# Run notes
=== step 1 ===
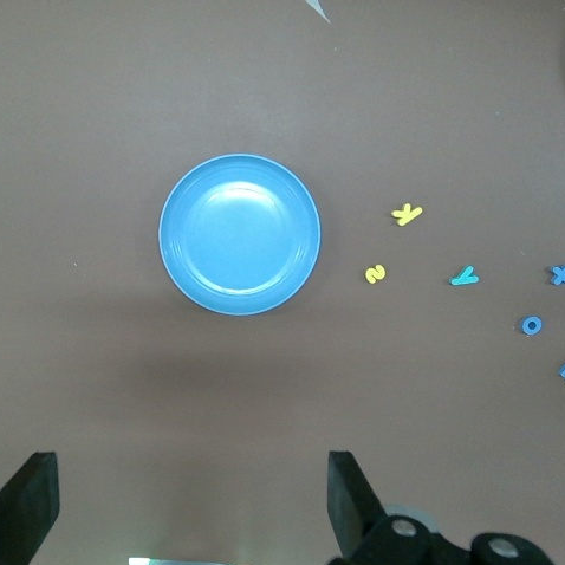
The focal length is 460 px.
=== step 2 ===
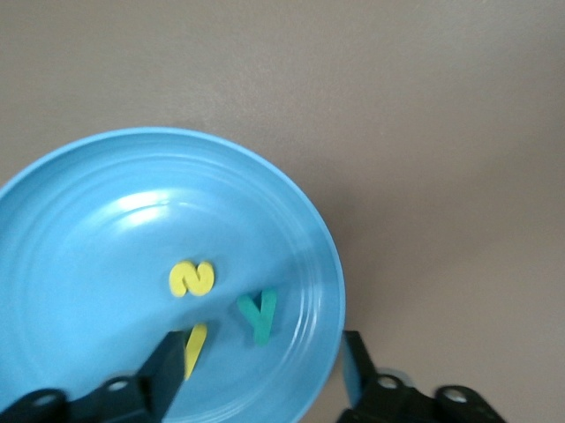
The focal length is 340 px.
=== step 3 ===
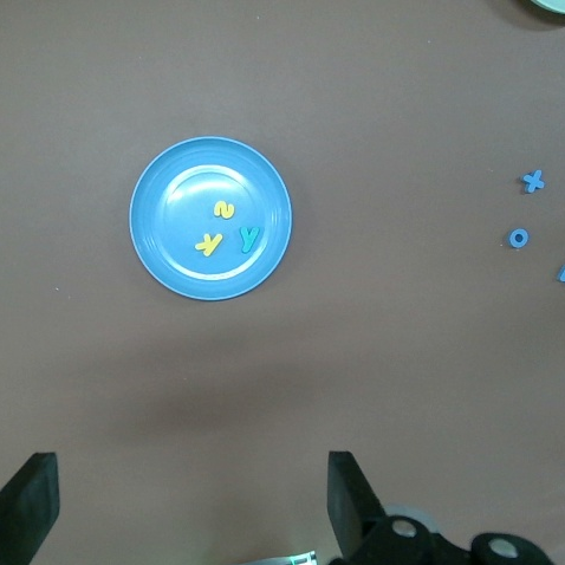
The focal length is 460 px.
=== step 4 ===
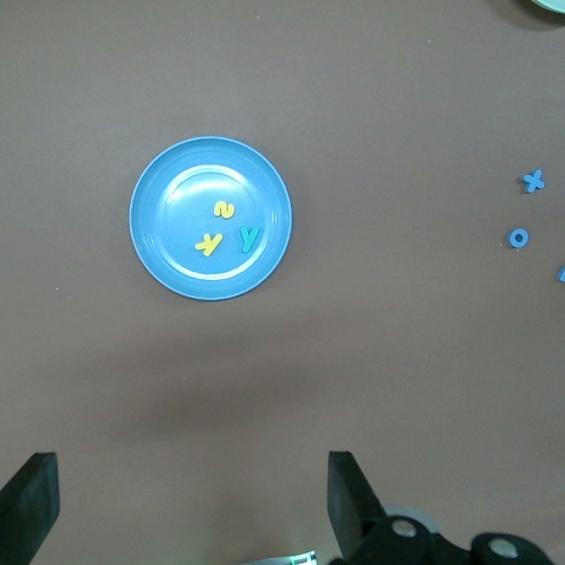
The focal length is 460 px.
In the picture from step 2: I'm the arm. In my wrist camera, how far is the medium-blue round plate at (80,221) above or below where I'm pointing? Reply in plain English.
On the wrist cam picture, the medium-blue round plate at (80,221) is away from where the fingers aim, vertically, by 5.7 centimetres up.
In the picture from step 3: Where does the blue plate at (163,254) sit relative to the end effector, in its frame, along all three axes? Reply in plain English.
Reaching the blue plate at (163,254) means the fingers travel 6.6 centimetres left, 6.9 centimetres up and 42.0 centimetres forward.
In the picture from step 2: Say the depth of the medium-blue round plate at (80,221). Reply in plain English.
The camera depth at the medium-blue round plate at (80,221) is 18.5 centimetres.
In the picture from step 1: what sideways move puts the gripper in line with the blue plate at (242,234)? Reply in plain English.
In the left-right direction, the blue plate at (242,234) is displaced from the claw by 3.2 centimetres right.
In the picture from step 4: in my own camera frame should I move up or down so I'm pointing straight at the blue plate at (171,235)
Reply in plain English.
To be aimed dead at the blue plate at (171,235), I should move in my camera view up.
